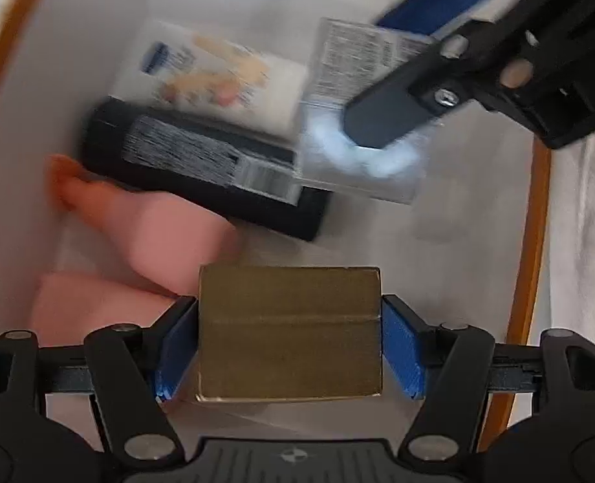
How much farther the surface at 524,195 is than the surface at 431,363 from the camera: 0.134 m.
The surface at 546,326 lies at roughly 0.228 m from the camera.
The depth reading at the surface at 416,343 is 0.108 m.
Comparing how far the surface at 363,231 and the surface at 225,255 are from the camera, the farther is the surface at 363,231.
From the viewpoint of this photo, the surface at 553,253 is 0.226 m away.
